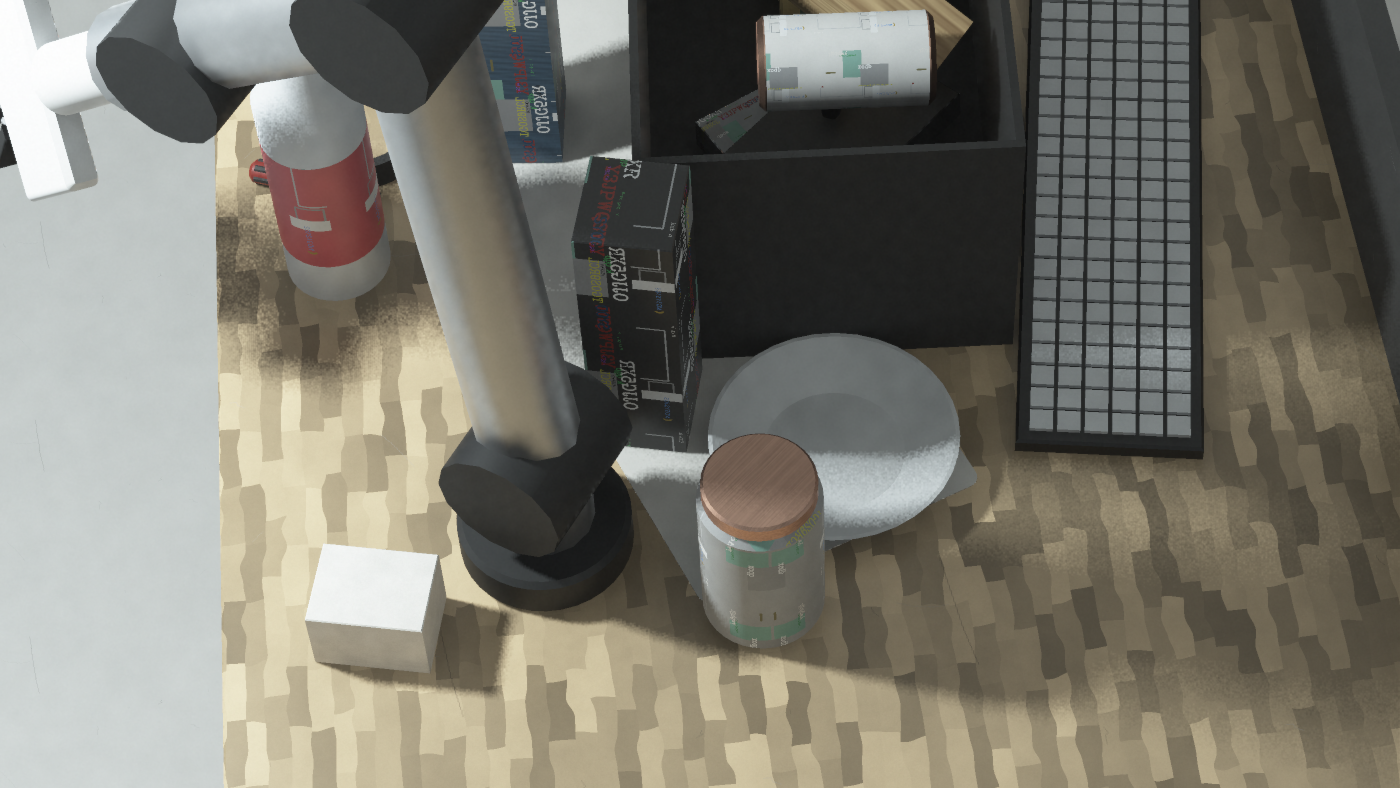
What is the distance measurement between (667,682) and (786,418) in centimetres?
22.5

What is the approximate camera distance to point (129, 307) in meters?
3.40

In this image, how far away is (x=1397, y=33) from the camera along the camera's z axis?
3.55 m

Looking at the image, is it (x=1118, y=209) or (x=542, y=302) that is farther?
(x=1118, y=209)

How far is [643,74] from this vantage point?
2.37 meters

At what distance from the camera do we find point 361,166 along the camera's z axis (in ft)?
7.60

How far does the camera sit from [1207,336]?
2365mm

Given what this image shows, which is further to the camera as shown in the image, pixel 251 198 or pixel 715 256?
pixel 251 198

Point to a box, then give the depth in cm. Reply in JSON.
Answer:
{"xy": [640, 294], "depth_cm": 217.8}

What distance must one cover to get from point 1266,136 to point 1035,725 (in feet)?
1.76

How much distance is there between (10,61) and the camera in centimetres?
219.4

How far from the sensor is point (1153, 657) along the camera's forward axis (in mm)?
2214

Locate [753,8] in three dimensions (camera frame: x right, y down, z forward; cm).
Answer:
(4.1, -29.7, 255.7)

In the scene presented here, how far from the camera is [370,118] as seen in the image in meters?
2.51

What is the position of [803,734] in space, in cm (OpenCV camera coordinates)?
(6.8, 22.5, 219.0)

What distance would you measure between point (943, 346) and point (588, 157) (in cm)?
31.5

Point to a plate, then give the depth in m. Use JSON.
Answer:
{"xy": [849, 424], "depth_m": 2.326}

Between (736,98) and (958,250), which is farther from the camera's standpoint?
(736,98)

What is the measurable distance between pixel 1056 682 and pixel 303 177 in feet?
2.04
